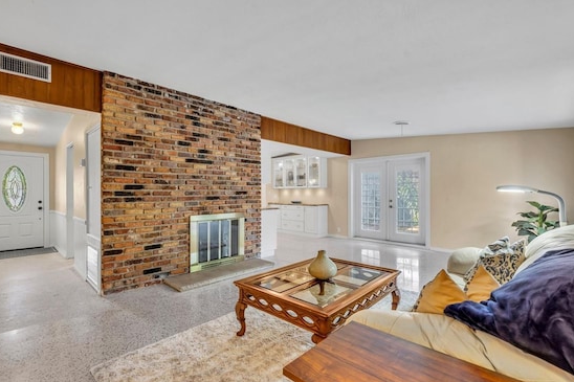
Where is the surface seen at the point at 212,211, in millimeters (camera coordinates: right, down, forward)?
(-1060, 298, 3980)

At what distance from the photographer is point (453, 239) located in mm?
5512

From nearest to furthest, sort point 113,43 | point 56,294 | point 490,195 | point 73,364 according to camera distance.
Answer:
point 73,364
point 113,43
point 56,294
point 490,195

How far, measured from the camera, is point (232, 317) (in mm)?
2527

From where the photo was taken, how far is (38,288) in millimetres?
3219

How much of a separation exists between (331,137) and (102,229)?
4.69m

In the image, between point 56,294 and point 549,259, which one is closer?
point 549,259

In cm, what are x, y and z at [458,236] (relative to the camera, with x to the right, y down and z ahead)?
(320, 85, 546)

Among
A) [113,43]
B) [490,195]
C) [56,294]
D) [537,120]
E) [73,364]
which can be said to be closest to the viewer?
[73,364]

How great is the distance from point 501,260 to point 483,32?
1.63 metres

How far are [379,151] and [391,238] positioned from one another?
1.94 m

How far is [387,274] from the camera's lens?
8.23 ft

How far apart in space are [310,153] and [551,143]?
4.07 m

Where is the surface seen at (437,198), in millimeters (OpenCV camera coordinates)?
(2936, 150, 5713)

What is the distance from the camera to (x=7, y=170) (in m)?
5.31

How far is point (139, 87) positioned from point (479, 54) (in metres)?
3.33

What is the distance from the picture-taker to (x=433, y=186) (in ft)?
18.9

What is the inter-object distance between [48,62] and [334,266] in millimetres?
3184

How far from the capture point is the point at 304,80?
3.06 m

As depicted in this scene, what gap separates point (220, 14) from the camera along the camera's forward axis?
193 centimetres

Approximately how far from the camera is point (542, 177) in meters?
4.78

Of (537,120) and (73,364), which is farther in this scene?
(537,120)

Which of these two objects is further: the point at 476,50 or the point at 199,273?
the point at 199,273
